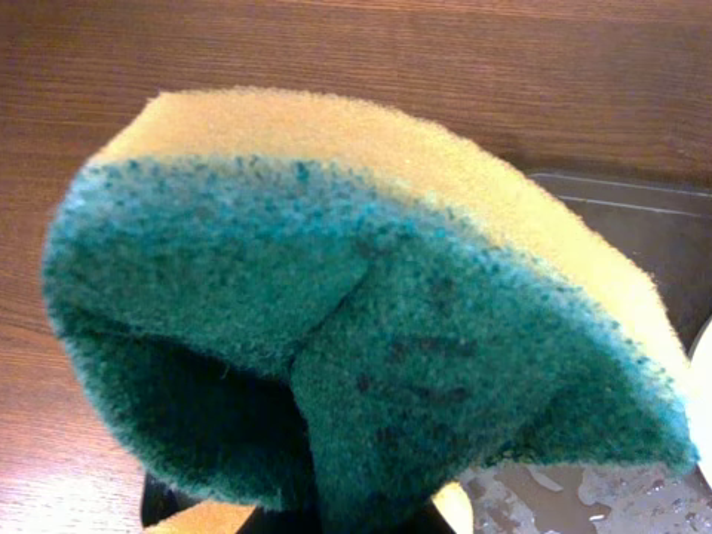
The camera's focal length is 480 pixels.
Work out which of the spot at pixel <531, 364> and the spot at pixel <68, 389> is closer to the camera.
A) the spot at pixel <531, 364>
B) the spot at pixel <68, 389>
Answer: A)
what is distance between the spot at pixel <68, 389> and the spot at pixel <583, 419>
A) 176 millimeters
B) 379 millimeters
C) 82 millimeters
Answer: B)
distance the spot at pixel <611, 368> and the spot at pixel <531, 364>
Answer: 9 millimeters
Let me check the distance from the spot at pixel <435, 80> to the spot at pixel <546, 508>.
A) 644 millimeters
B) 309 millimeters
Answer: B)
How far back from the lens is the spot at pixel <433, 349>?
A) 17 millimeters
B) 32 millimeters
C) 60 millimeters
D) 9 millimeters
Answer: C)
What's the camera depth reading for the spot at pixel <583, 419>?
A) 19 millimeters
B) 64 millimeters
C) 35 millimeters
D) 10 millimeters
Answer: B)
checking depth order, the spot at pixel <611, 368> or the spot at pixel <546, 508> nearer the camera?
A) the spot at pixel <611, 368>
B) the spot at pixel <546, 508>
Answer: A)
